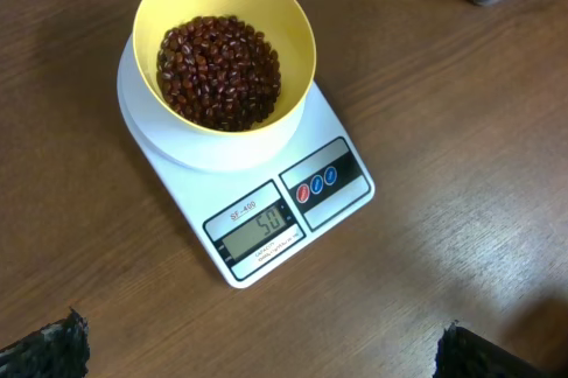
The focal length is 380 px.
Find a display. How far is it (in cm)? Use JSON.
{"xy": [266, 222], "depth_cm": 30.6}
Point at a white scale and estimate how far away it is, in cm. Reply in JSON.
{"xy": [261, 197], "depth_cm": 30.5}
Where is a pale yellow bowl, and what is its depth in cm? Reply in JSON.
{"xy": [277, 19], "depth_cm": 27.8}
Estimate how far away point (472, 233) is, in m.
0.369
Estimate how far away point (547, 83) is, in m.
0.410
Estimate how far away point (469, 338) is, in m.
0.087
